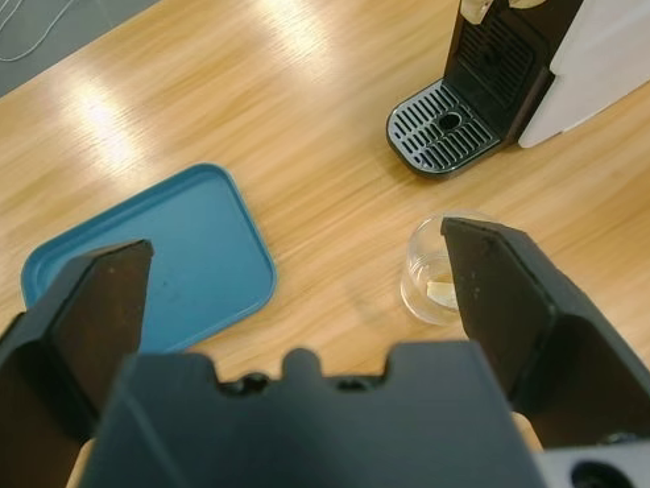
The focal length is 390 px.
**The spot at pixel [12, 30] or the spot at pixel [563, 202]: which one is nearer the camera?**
spot at pixel [563, 202]

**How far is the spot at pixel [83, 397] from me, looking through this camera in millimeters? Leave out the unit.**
77

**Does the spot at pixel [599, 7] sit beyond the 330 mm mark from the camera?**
No.

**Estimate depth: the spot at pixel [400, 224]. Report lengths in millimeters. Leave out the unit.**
367

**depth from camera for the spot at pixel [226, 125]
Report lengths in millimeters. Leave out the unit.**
426

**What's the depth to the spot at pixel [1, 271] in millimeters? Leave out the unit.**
395

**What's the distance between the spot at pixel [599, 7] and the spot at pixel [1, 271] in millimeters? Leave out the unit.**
546

